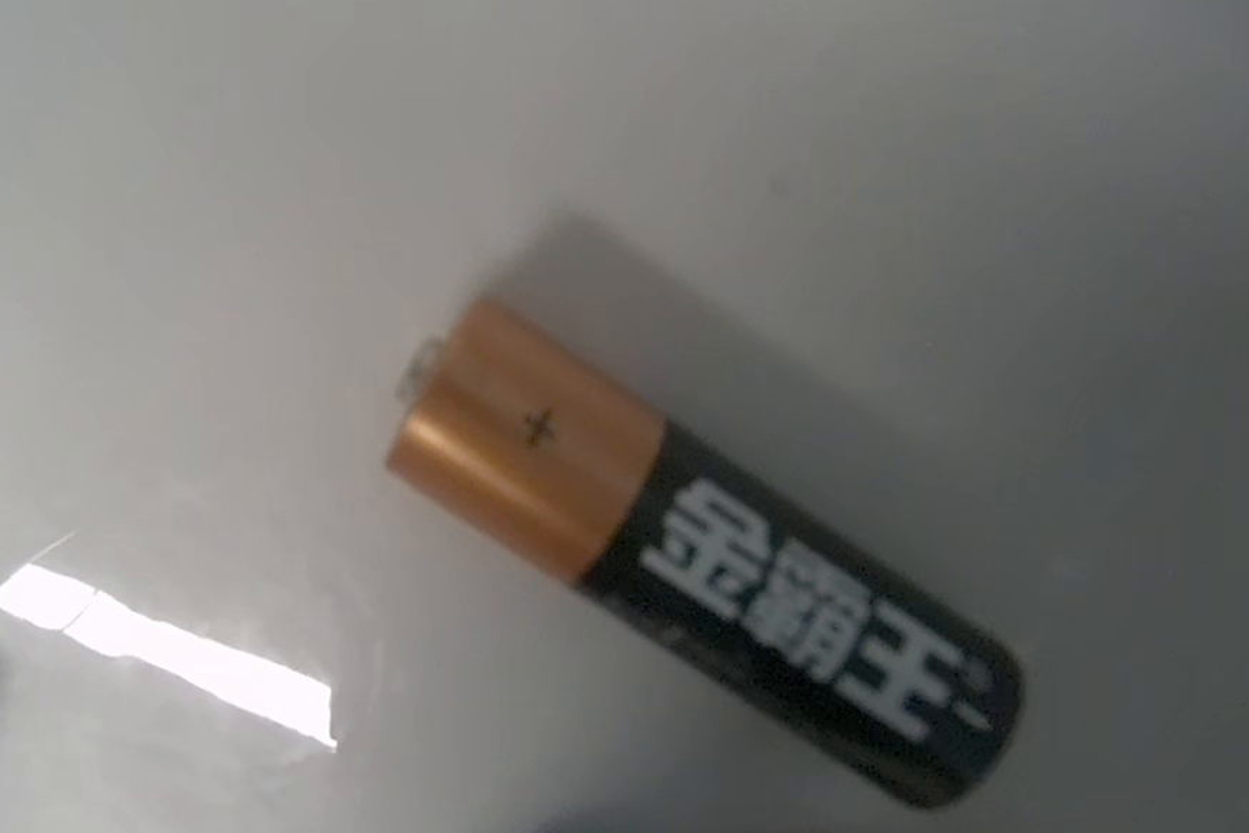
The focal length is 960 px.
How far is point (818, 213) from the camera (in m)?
0.071
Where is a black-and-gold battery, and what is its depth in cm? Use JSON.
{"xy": [535, 446], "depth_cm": 6.4}
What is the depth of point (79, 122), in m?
0.073
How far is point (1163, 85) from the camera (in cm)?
6.6
